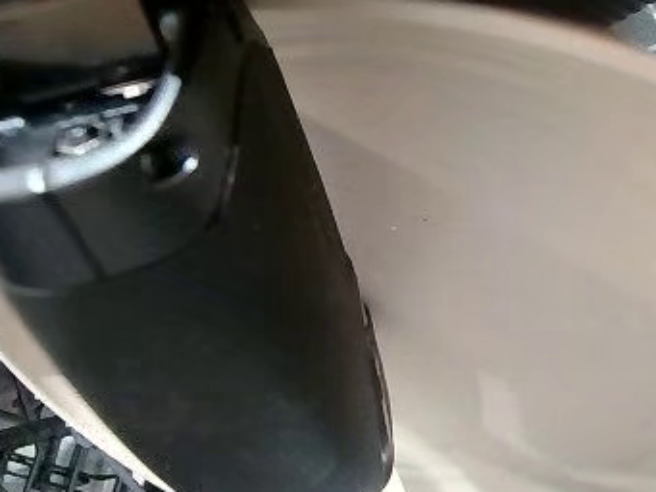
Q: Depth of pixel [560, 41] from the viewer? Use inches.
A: 2.6
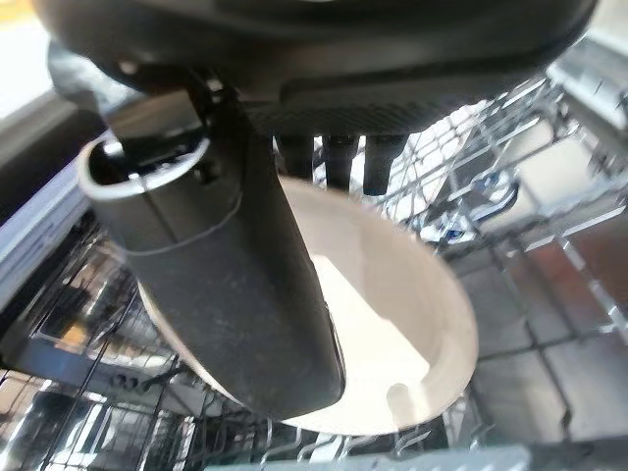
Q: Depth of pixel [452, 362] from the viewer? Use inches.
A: 7.4
